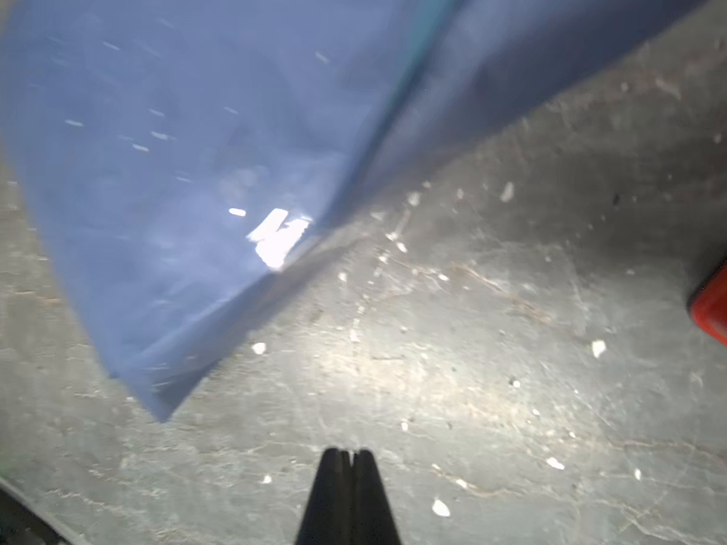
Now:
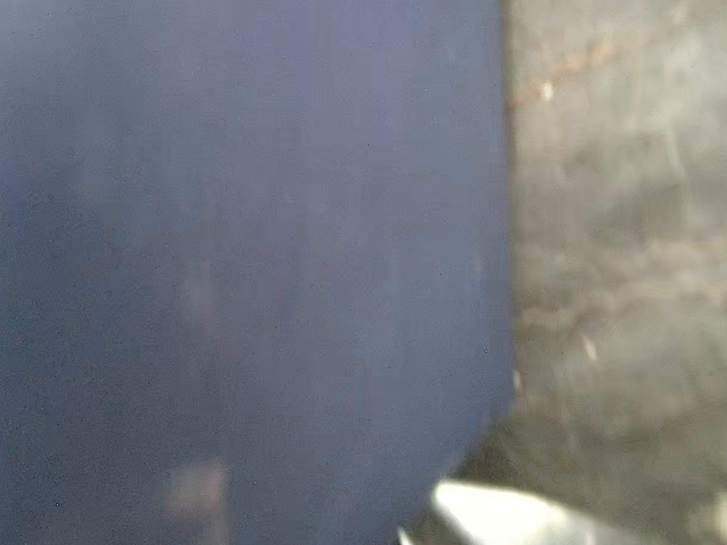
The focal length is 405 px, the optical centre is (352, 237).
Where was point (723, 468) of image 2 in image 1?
[412, 183]
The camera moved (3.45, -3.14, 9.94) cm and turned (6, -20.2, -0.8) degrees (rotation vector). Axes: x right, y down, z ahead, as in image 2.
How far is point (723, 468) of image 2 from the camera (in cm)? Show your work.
In image 1: (412, 183)
Lens distortion: small, but non-square pixels can throw off triangulation
Estimated depth ≈ 5.2 cm
